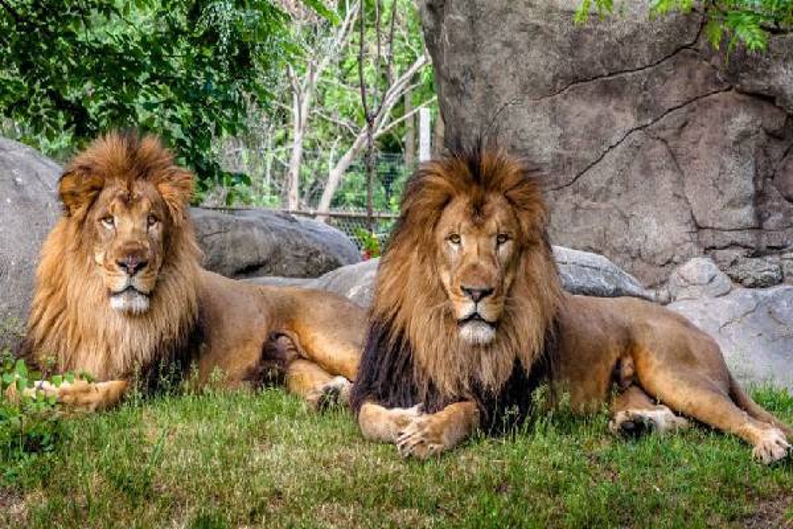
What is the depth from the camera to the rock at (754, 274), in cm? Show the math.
Edge pixels: (725, 271), (783, 269)
True size parallel to the image plane: about 37.6 cm
Size in the image = sqrt((783 - 725)^2 + (271 - 269)^2) = 58 px
Focal length: about 2400 px
Distance = focal length * true size / size in the image = 2400 * 37.6 / 58 = 1555.9 cm
